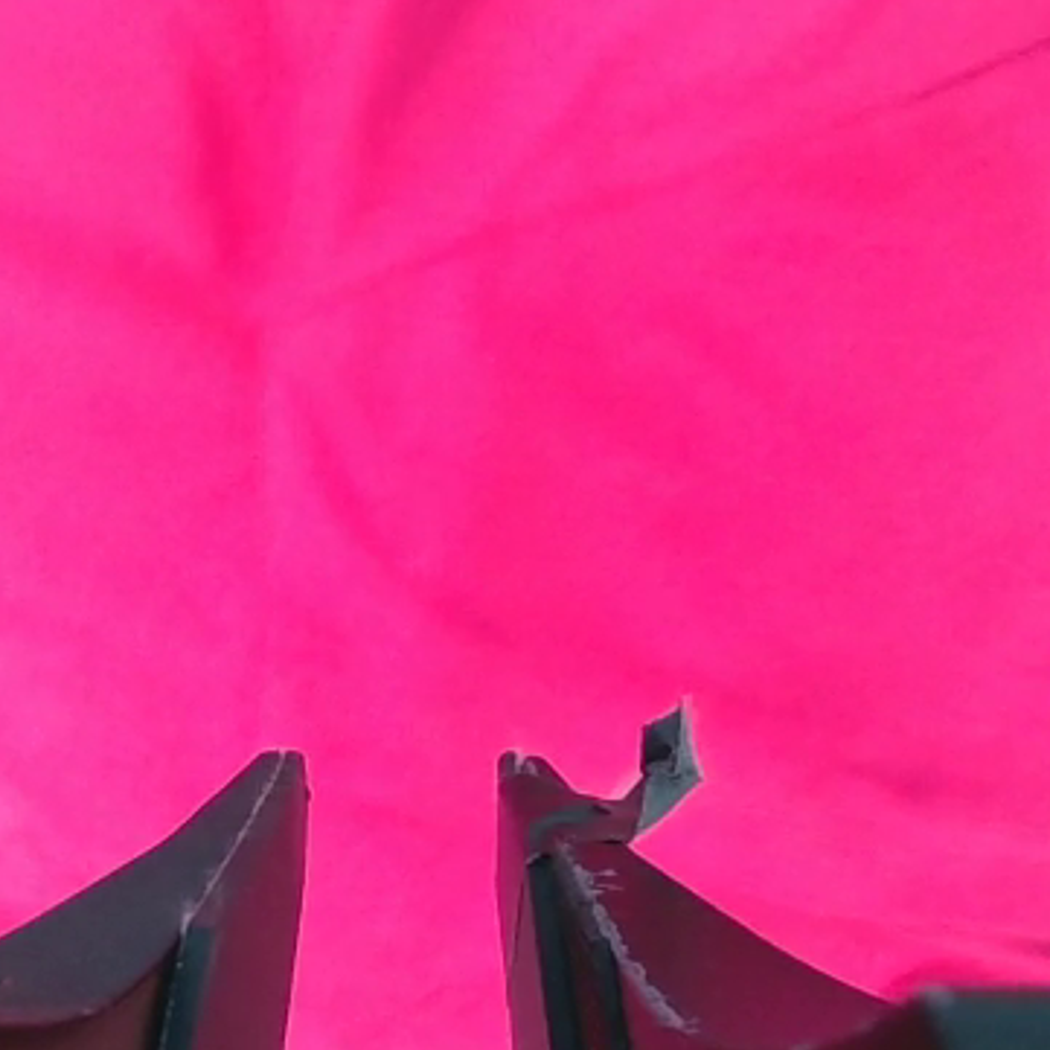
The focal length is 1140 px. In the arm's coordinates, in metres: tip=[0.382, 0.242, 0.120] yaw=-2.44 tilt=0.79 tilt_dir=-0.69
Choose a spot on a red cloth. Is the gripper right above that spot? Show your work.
Red cloth: at (68, 379)
Spot straight below the gripper: (489, 686)
Error right in the image ≈ -0.096 m
Error up in the image ≈ 0.067 m
Image right, in the arm's axes = (cos(yaw), sin(yaw)) = (cos(-2.44), sin(-2.44)) = (-0.764, -0.645)
Image up, in the arm's axes = (-sin(yaw), cos(yaw)) = (0.645, -0.764)
Move = error right × image right + error up × image up = -0.096 × (-0.764, -0.645) + 0.067 × (0.645, -0.764) = (0.117, 0.011) m
Target = tip + move = (0.382, 0.242) + (0.117, 0.011) = (0.499, 0.253) m
Length of the move = √(0.117² + 0.011²) = 0.118 m
Lined up (within 0.02 m)? 0.118 ≥ 0.02, so no
